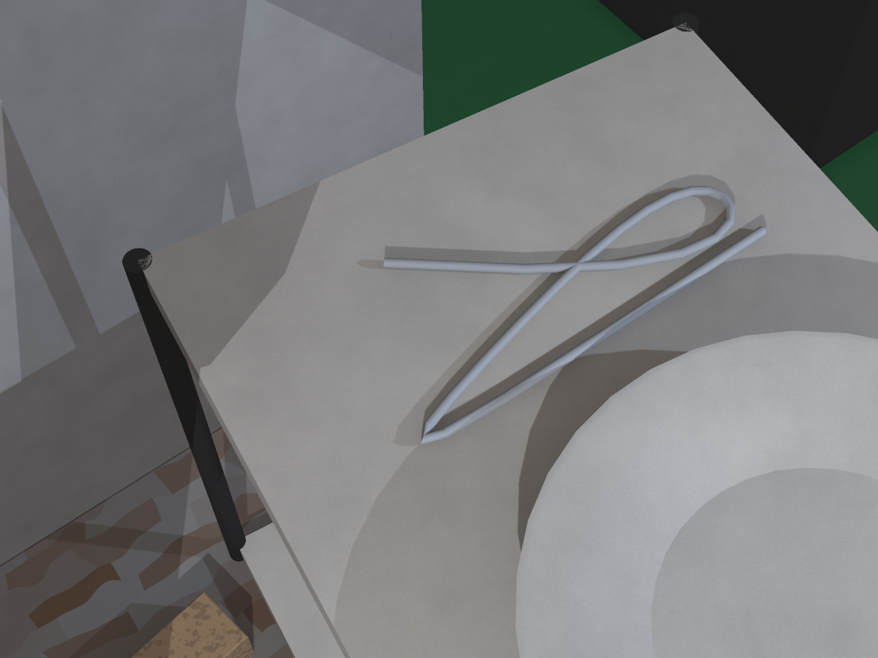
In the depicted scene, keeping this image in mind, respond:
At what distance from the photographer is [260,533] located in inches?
30.65

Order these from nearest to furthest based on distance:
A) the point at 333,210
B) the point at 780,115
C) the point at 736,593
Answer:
the point at 736,593 → the point at 333,210 → the point at 780,115

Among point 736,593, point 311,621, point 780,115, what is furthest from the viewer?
point 780,115

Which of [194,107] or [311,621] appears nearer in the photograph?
[311,621]

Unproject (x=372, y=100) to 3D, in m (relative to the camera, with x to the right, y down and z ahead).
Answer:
(-0.059, -0.201, 1.140)

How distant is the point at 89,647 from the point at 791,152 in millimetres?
487

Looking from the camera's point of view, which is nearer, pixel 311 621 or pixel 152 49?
pixel 311 621

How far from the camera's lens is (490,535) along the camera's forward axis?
1.518 feet

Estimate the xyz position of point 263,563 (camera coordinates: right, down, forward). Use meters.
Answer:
(-0.104, 0.139, 0.769)

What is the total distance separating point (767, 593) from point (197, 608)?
39.2 centimetres

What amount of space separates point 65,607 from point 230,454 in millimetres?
135

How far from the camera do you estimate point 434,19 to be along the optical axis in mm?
2286

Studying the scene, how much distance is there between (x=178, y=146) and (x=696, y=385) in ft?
2.124

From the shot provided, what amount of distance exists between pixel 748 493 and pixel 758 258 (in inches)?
4.22

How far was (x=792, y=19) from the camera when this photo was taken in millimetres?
1908

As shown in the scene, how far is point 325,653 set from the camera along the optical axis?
2.427 ft

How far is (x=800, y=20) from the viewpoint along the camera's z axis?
1896mm

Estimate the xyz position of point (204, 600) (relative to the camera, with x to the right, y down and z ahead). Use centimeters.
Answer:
(-13.4, 15.5, 74.2)

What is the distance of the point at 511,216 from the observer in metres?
0.537

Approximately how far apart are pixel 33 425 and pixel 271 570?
0.485 meters

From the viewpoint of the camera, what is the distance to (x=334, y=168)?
117.8 centimetres

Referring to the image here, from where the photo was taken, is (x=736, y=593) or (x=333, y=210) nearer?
(x=736, y=593)

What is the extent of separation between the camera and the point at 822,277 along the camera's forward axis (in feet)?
1.708
